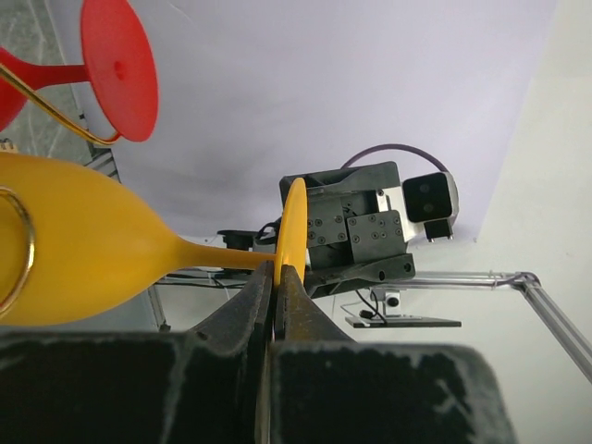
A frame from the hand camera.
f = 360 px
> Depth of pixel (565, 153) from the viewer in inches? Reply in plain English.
From the viewpoint of this photo, pixel (565, 153) is 31.7in away.
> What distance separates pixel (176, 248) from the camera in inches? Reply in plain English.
The distance between the camera and pixel (176, 248) comes out to 6.7in.
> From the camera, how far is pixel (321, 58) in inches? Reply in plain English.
Pixel (321, 58) is at a depth of 26.4in.
